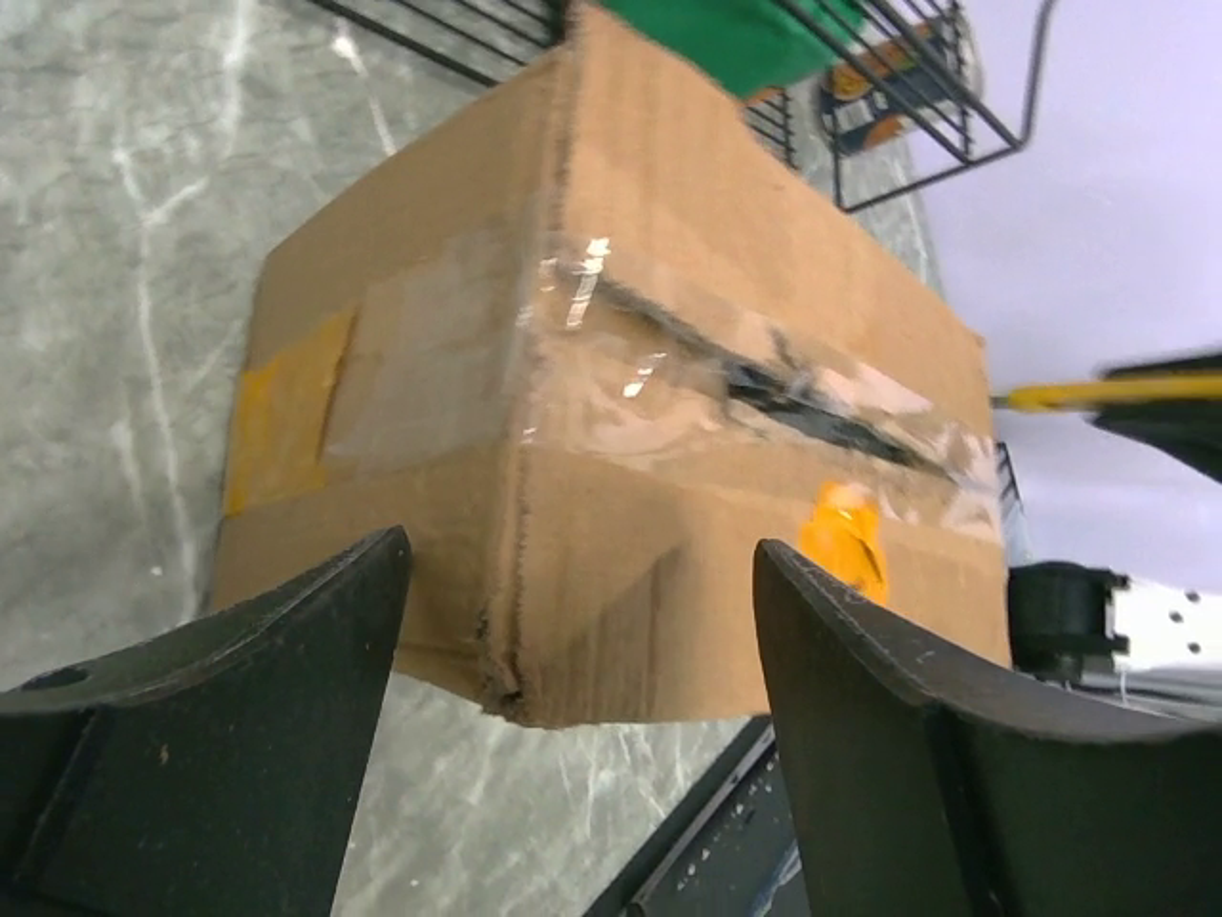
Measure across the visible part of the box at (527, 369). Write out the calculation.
Actual span ≈ 29.2 cm
Opposite edges: (236, 389), (977, 339)
Span in pixels = sqrt((977 - 236)^2 + (389 - 339)^2) = 743 px
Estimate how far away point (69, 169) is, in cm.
24.5
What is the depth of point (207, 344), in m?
0.270
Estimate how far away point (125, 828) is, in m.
0.065
